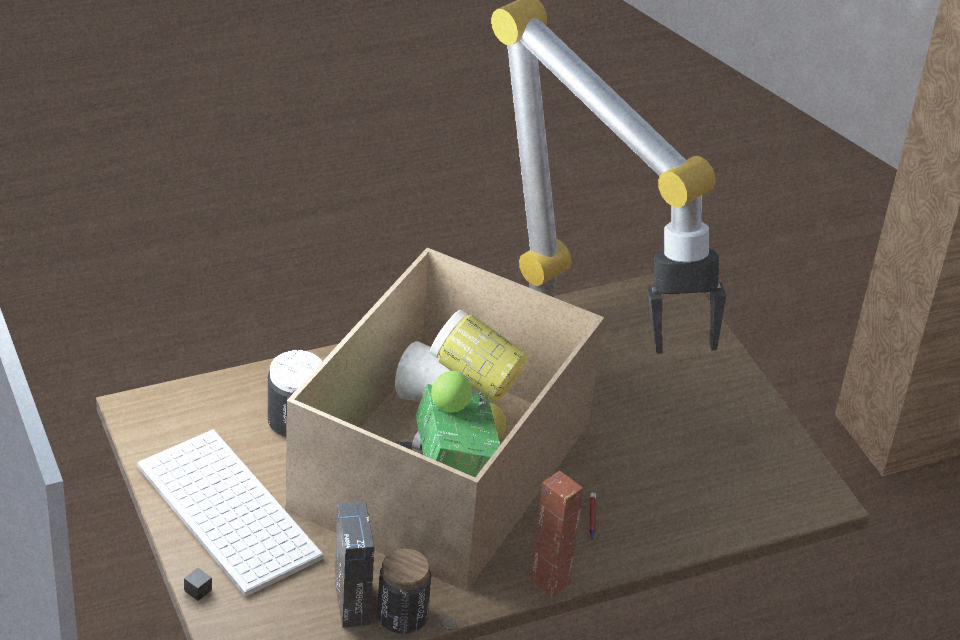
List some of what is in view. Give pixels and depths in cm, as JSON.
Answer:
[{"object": "box", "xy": [457, 434], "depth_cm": 289.8}]

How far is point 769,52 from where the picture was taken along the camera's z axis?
5499mm

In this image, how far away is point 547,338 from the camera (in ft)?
10.074

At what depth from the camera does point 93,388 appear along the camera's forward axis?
4488 millimetres

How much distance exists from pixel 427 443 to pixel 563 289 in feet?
6.460

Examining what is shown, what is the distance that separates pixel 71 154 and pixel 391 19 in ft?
3.471

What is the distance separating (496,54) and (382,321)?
2.689 metres

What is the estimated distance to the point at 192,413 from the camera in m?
3.100

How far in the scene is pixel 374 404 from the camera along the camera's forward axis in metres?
3.115

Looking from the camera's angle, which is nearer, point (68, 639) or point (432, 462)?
point (68, 639)

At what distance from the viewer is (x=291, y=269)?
4843 millimetres

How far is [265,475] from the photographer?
301.2 centimetres

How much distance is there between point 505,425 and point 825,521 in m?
0.498

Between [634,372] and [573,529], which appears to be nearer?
[573,529]

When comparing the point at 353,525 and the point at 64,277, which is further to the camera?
the point at 64,277

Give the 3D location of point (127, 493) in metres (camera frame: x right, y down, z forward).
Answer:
(-0.739, 0.364, 4.257)

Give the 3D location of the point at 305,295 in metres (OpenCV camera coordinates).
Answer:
(-0.410, -0.058, 4.775)

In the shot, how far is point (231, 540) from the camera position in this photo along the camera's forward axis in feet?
9.473
